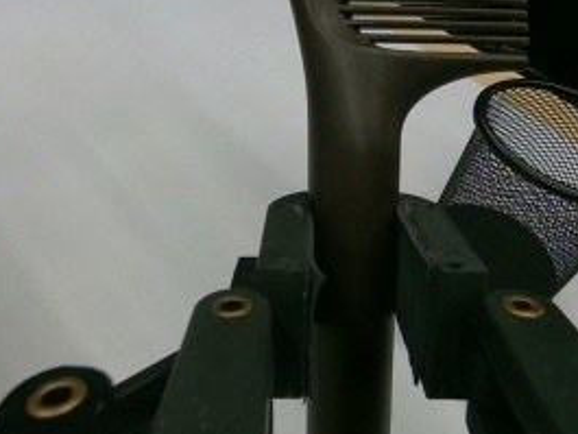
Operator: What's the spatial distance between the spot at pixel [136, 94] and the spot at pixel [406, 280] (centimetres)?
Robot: Close to 31.1 centimetres.
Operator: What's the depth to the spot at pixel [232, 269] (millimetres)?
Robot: Maybe 254 millimetres.
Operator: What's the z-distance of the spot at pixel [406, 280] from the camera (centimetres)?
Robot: Roughly 7.7 centimetres from the viewpoint.
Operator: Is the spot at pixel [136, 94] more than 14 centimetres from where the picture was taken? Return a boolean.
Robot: true
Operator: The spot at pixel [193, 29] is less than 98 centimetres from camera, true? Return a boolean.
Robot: true
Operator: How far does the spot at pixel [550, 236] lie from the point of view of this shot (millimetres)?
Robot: Depth: 203 millimetres.
